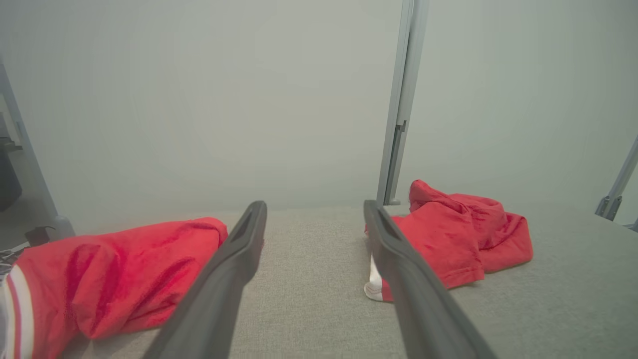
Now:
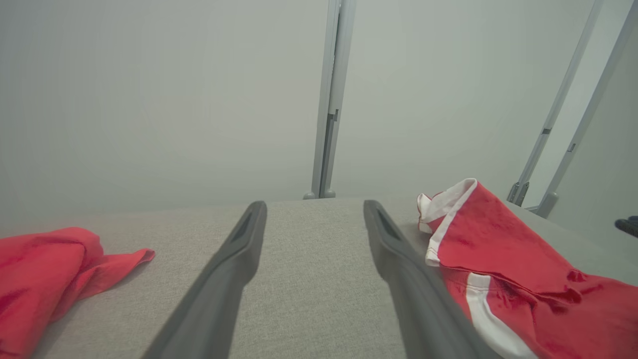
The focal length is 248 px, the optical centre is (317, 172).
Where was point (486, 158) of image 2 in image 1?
[569, 169]
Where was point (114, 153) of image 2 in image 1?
[213, 161]
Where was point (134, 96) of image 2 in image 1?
[231, 113]
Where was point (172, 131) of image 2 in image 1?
[259, 142]
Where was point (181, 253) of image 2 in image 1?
[284, 243]
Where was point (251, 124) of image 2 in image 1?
[324, 136]
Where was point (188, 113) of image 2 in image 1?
[272, 127]
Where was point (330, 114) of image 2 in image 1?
[397, 125]
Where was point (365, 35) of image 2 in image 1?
[434, 48]
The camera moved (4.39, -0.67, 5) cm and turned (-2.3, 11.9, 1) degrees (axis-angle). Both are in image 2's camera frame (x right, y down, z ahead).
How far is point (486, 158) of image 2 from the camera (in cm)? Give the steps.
Same point in image 1: (569, 169)
Lens distortion: too large to triangulate
Estimated depth: about 100.5 cm
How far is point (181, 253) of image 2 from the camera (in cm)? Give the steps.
Same point in image 1: (284, 243)
Lens distortion: small
With the camera's turn undone = (284, 243) rotated by (2.3, -11.9, -1) degrees = (231, 237)
Shift in x = 231 - 181 = 50 px
Pixels from centre = 231 - 317 = -86 px
Depth = (focal length * move right - pixels from centre * move ahead) / shift = (248 * 4.39 - (-86) * 5) / 50 = (1088.72 - (-430)) / 50 = 1518.72 / 50 = 30.4 cm
